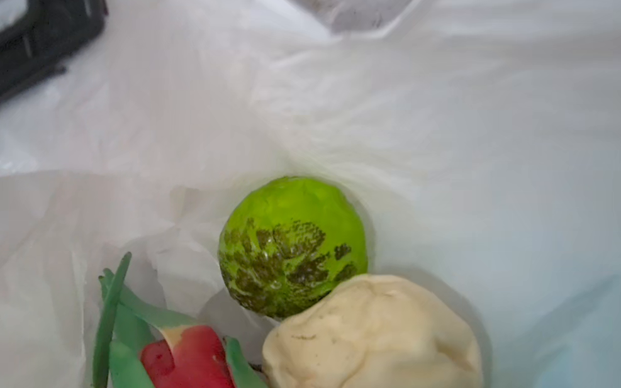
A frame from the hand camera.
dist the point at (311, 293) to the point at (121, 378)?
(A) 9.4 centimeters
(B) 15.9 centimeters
A
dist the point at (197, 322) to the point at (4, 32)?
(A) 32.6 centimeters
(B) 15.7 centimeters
B
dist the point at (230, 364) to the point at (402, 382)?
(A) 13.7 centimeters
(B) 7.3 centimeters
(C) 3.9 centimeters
B
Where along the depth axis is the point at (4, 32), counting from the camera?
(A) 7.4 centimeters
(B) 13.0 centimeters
A
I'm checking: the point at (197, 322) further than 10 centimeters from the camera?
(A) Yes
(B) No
A
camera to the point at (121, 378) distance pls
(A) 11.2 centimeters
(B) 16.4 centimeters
B
